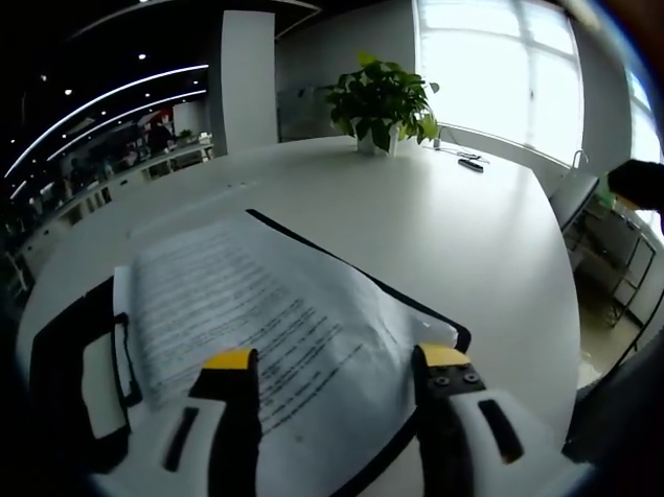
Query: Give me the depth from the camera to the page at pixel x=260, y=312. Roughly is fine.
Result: Roughly 6 in.
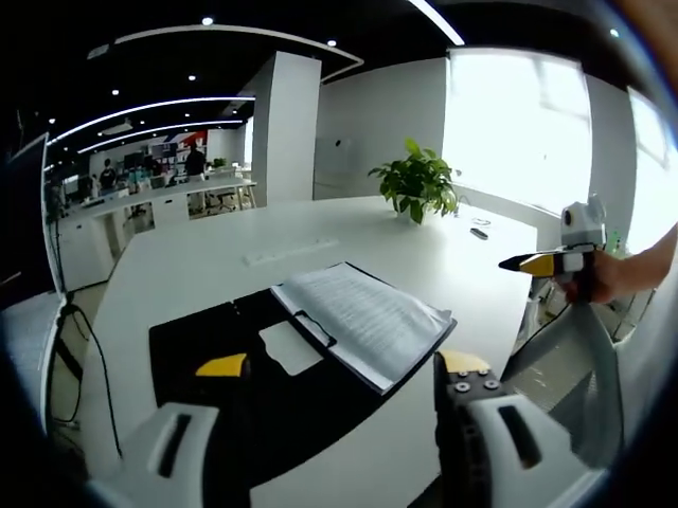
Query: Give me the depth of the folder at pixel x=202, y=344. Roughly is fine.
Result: Roughly 11 in.
